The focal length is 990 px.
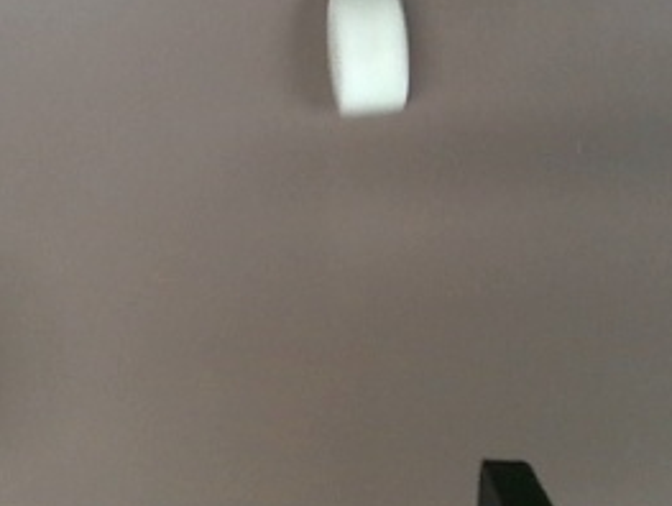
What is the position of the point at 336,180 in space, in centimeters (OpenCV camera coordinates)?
(-0.1, -4.0, 53.1)

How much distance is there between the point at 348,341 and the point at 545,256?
117 millimetres

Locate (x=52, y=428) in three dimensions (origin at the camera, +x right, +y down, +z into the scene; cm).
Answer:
(-16.1, 9.8, 56.2)

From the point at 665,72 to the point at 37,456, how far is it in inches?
15.94

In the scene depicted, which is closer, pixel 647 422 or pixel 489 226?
pixel 489 226

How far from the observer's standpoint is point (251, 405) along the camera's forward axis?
56.8cm

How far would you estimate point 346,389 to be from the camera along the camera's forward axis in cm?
57.1

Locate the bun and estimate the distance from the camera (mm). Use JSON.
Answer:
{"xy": [369, 49], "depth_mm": 475}

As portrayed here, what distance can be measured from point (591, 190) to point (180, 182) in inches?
8.71

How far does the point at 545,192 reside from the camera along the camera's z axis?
0.544 metres

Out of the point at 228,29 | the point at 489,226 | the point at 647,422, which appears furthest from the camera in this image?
the point at 647,422

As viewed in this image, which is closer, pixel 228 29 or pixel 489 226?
pixel 228 29

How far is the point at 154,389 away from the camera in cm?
56.0

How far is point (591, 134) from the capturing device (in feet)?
1.759

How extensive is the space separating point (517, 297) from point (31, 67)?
11.43 inches

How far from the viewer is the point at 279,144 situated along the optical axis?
52.2 cm

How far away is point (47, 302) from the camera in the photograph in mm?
538

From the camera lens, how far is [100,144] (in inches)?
20.17
